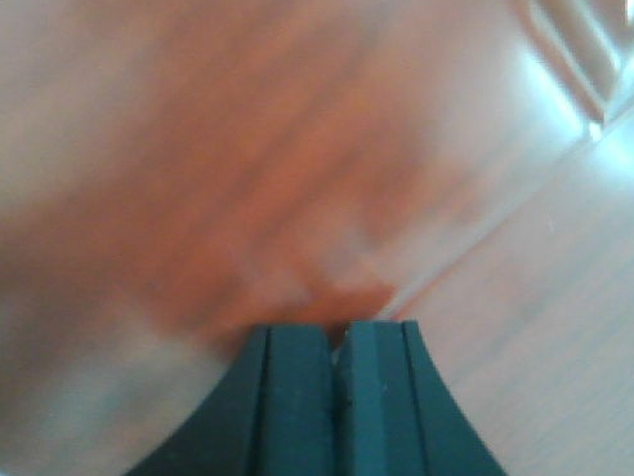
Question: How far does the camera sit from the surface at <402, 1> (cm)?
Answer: approx. 10.8 cm

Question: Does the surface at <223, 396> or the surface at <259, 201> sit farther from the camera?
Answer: the surface at <259, 201>

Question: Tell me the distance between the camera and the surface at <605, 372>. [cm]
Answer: approx. 14.3 cm

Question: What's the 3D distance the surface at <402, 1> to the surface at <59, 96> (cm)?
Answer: approx. 5.9 cm

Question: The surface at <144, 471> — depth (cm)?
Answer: approx. 7.2 cm

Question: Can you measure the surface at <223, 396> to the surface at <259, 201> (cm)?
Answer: approx. 3.8 cm

